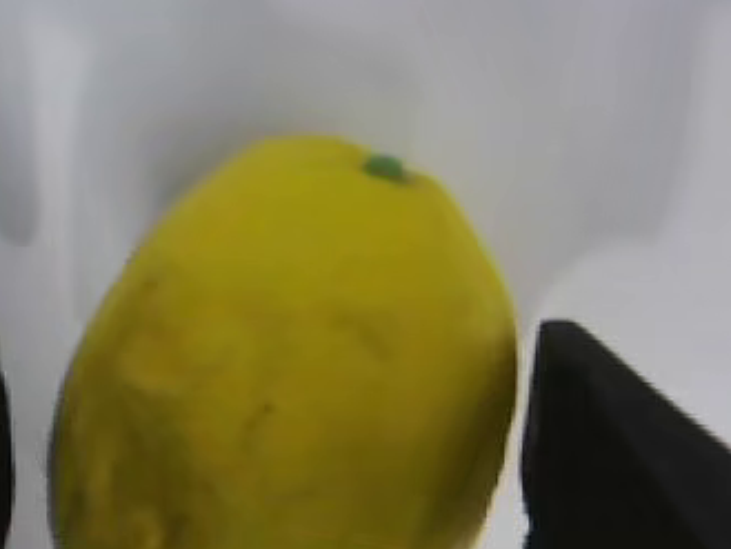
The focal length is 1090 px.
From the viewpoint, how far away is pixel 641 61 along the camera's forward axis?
0.129 metres

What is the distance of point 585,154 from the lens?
0.133 meters

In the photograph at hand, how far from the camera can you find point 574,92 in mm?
131

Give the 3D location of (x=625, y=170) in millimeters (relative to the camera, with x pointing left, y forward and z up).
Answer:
(-31, 133, 13)

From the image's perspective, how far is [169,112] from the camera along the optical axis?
0.449ft

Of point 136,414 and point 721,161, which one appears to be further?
point 721,161

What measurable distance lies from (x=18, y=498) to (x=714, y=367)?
9.7 centimetres

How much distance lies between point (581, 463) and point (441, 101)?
0.162 feet

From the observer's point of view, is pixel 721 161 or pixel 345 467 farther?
pixel 721 161

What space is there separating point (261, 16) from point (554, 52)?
36mm

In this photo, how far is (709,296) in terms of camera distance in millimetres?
137

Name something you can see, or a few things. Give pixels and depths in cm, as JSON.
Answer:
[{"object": "lemon", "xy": [287, 434], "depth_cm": 9.7}]

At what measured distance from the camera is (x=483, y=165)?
0.135 m

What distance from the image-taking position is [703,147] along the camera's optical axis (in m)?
0.132

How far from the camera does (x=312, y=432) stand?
0.098 metres

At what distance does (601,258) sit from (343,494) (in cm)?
5.3

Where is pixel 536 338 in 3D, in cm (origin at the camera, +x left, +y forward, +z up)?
(-1.9, 12.7, -0.7)

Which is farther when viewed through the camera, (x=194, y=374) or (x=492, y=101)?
(x=492, y=101)
